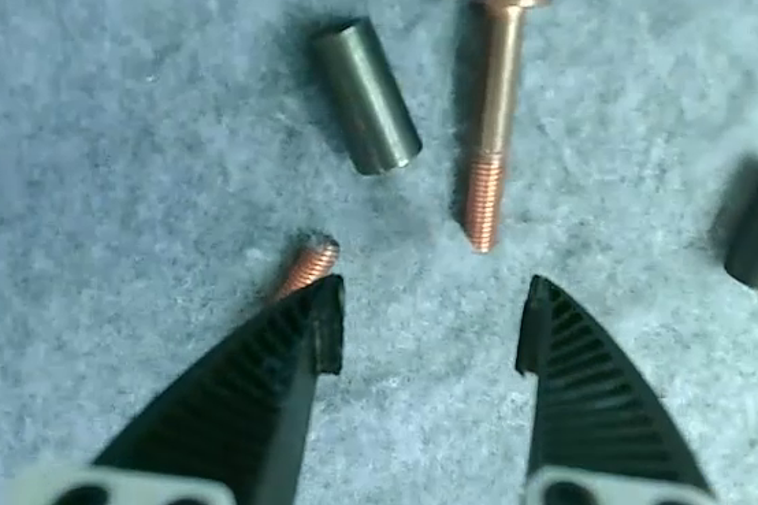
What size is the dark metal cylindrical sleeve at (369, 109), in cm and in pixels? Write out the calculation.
Actual span ≈ 3.4 cm
Opposite edges: (336, 28), (393, 167)
Span in pixels = √((393 − 336)² + (167 − 28)²) = 150 px
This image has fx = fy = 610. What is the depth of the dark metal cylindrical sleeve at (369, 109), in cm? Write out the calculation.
Depth = focal length × actual span / span in pixels = 610 × 3.4 / 150 = 13.8 cm
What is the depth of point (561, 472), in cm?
7.7
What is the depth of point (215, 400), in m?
0.090
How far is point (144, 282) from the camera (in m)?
0.165
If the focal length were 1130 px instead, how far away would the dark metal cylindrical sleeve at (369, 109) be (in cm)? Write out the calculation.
Depth = focal length × actual span / span in pixels = 1130 × 3.4 / 150 = 25.6 cm
